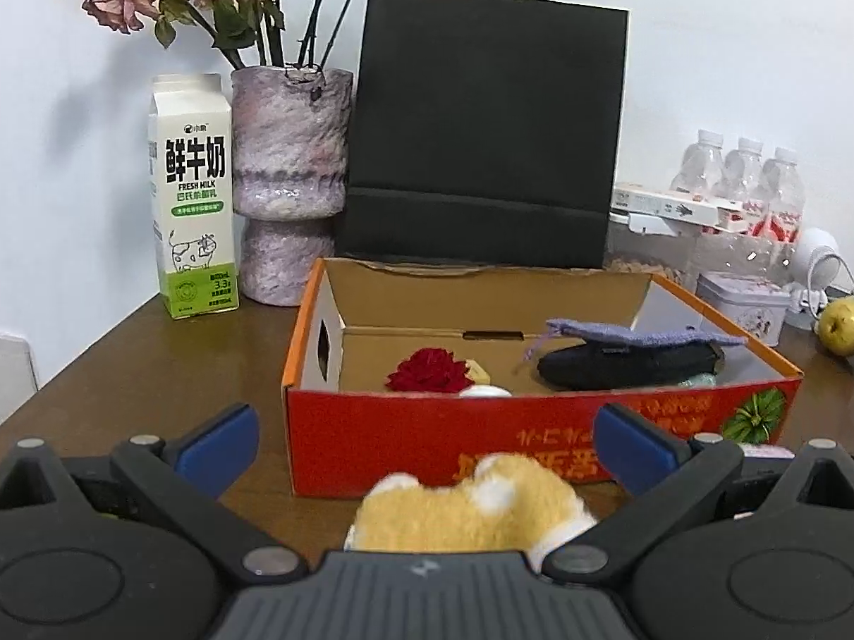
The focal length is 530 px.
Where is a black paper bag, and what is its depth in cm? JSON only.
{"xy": [482, 140], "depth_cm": 47.9}
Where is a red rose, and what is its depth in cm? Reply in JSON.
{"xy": [431, 369], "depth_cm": 35.5}
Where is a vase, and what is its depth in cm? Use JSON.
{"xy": [290, 115], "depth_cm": 45.8}
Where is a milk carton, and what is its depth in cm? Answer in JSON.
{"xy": [188, 127], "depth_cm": 42.9}
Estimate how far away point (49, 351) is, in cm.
68.4
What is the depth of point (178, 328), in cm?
45.6
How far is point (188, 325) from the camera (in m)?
0.462
